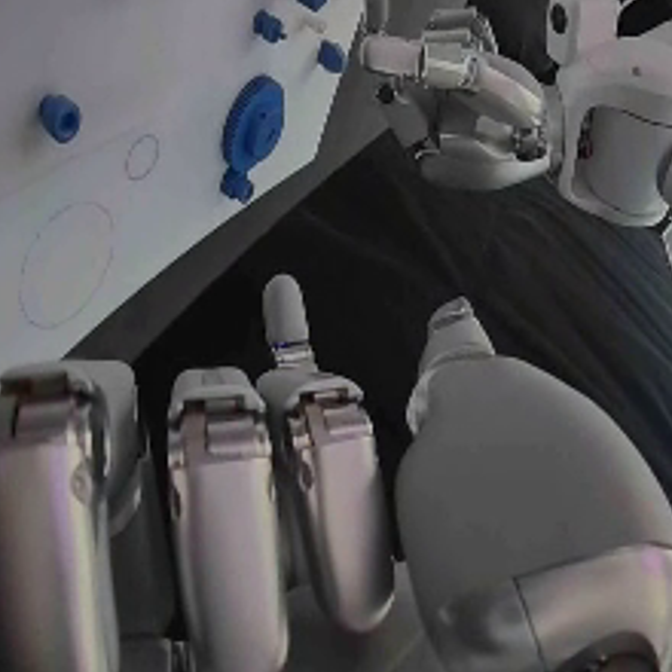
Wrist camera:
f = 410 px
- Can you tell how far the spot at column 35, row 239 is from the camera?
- 6.4 inches.
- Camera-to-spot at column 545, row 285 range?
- 51.1 inches.
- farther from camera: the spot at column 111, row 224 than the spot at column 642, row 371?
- No.
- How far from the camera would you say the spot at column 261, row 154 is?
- 11.2 inches.
